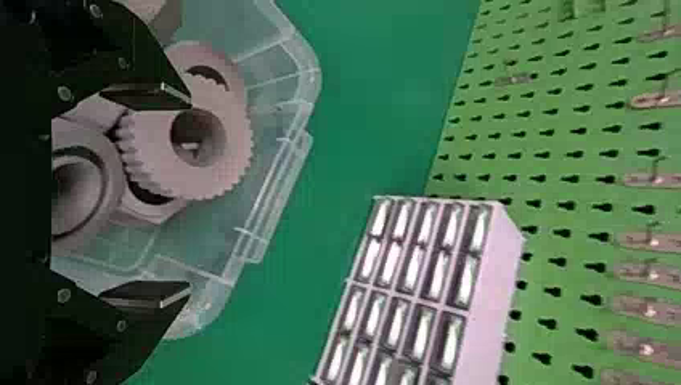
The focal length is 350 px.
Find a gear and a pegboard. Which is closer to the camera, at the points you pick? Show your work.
Gear: pixel (190, 167), depth ≈ 29.7 cm
Pegboard: pixel (546, 138), depth ≈ 65.5 cm
Depths: 29.7 < 65.5
Answer: gear
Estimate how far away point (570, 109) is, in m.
0.652
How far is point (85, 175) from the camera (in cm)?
25.8
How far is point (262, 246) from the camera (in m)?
0.311
